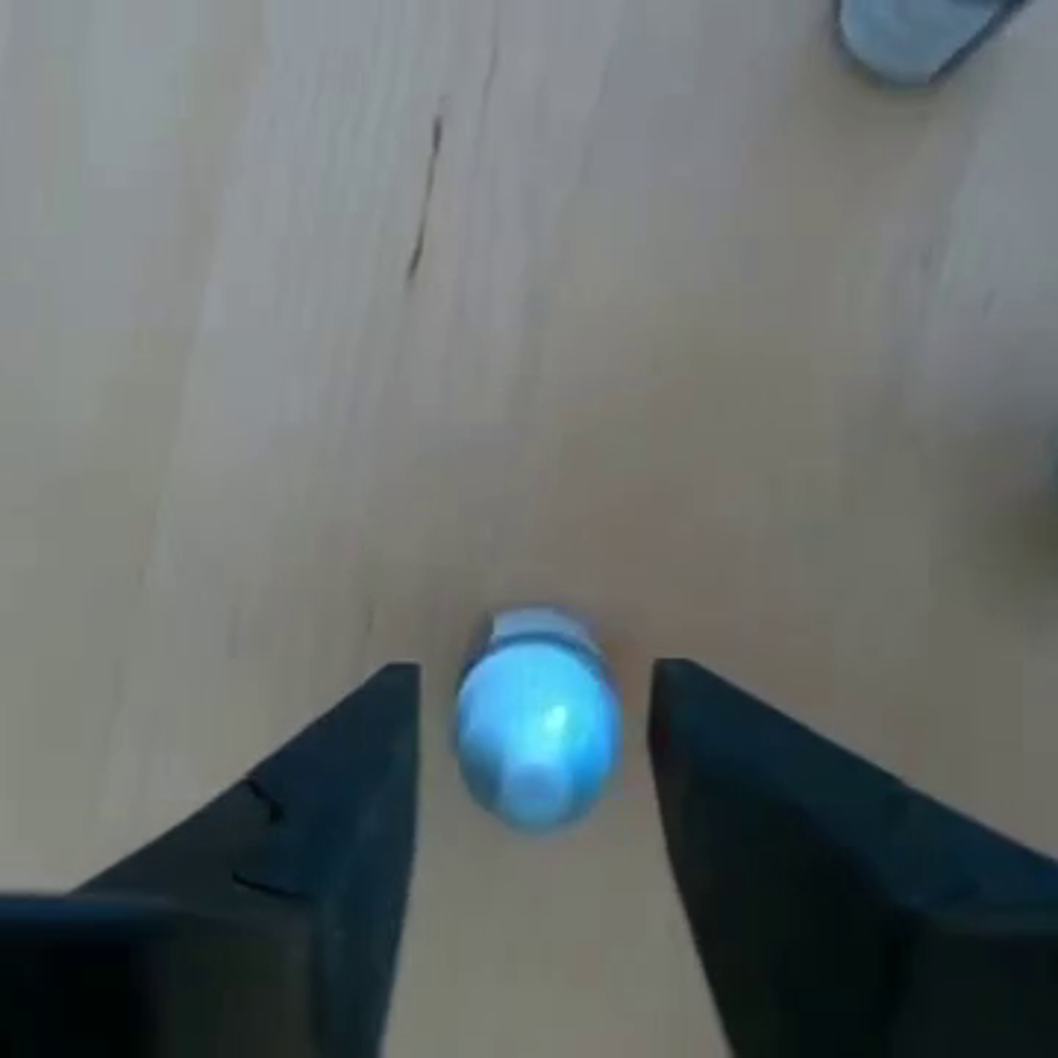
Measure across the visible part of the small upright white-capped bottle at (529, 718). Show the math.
Actual size ≈ 1.7 cm
Endpoints: (456, 718), (621, 718)
Apparent size = 621 − 456 = 165 px
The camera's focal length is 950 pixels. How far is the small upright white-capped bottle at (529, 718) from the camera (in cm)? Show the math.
Distance from the camera = focal length × actual size ÷ apparent size = 950 × 1.7 ÷ 165 = 9.8 cm
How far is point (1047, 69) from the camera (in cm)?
11.8
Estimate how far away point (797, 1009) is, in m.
0.07
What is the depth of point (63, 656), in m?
0.14
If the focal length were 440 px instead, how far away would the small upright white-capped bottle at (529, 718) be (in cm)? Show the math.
Distance from the camera = focal length × actual size ÷ apparent size = 440 × 1.7 ÷ 165 = 4.5 cm
